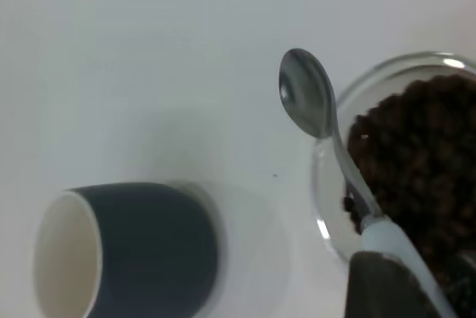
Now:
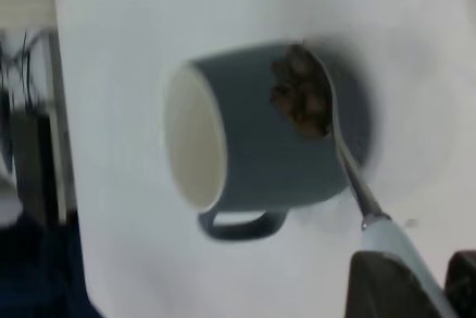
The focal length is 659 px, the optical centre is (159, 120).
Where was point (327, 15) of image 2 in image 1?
[191, 168]
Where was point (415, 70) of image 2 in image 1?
[261, 227]
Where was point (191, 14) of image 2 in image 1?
[58, 140]
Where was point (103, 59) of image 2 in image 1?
out of view
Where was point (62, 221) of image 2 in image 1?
out of view
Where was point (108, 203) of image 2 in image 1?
out of view
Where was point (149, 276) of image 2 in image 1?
out of view
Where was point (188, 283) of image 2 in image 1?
out of view
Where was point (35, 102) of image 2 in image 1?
out of view
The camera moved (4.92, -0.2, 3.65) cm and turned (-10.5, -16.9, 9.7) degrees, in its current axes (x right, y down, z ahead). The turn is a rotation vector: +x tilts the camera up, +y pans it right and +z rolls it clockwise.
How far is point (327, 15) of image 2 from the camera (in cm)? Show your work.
Same point in image 1: (191, 168)
Lens distortion: small
Without the rotation = (191, 168) rotated by (10.5, 16.9, -9.7) degrees = (393, 22)
Shift in x = 393 - 327 = 66 px
Pixels from centre = 393 - 159 = 234 px
Depth = (focal length × move right - pixels from centre × move ahead) / shift = (659 × 4.92 - 234 × 3.65) / 66 = (3242.28 - 854.1) / 66 = 2388.18 / 66 = 36.2 cm
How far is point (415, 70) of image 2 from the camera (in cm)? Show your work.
Same point in image 1: (261, 227)
Lens distortion: small
Without the rotation = (261, 227) rotated by (10.5, 16.9, -9.7) degrees = (481, 72)
Shift in x = 481 - 415 = 66 px
Pixels from centre = 481 - 159 = 322 px
Depth = (focal length × move right - pixels from centre × move ahead) / shift = (659 × 4.92 - 322 × 3.65) / 66 = (3242.28 - 1175.3) / 66 = 2066.98 / 66 = 31.3 cm
